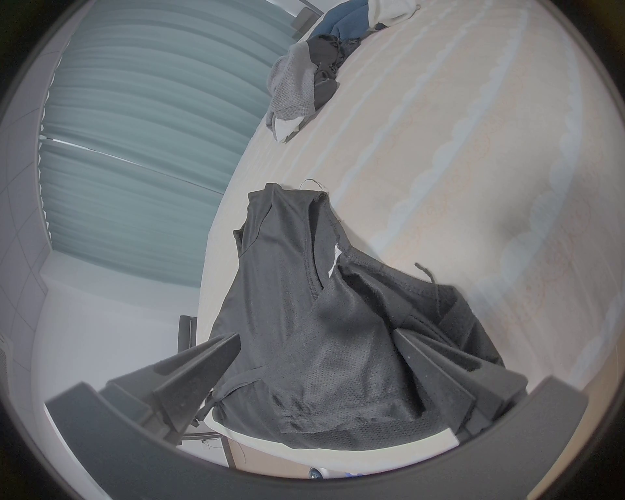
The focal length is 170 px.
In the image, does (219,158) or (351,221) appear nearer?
(351,221)

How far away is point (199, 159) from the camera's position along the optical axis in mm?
1229

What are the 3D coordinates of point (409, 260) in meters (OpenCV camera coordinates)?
(0.065, 0.007, 0.103)

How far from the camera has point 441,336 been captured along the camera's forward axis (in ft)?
0.224

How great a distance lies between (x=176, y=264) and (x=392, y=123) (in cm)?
266.0

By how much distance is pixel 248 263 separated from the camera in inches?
12.38

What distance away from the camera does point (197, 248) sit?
6.178ft

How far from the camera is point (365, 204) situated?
14.3cm

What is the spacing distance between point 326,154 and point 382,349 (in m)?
0.227

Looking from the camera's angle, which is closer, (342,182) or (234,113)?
(342,182)

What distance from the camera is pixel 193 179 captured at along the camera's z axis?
133.2 centimetres

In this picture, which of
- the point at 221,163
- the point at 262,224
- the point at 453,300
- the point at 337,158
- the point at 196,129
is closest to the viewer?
the point at 453,300

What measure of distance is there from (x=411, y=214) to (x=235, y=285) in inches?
14.09

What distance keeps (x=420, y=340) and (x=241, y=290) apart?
1.000 ft

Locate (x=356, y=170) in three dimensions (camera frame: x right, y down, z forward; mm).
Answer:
(46, -83, 162)

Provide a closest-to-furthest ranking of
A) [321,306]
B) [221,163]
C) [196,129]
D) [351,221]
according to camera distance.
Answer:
1. [321,306]
2. [351,221]
3. [196,129]
4. [221,163]

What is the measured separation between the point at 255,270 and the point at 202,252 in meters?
2.141

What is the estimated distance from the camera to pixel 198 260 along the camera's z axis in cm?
202.8

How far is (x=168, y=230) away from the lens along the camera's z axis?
157.9cm

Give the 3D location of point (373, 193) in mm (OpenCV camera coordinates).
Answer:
(54, -50, 139)

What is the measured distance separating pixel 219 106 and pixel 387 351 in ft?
5.613

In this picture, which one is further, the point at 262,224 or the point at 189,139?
the point at 189,139

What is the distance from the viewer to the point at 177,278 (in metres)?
2.104
